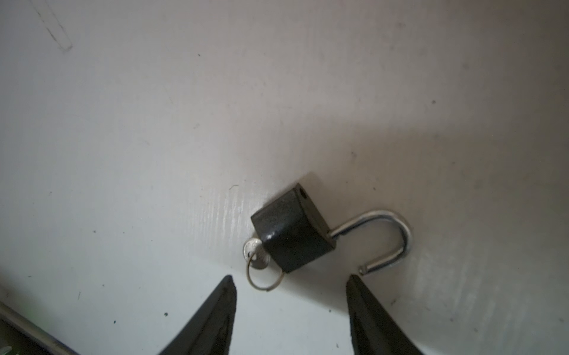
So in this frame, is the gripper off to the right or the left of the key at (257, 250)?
right
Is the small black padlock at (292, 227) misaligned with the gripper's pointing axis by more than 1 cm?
yes
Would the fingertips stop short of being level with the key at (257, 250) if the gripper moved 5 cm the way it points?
no
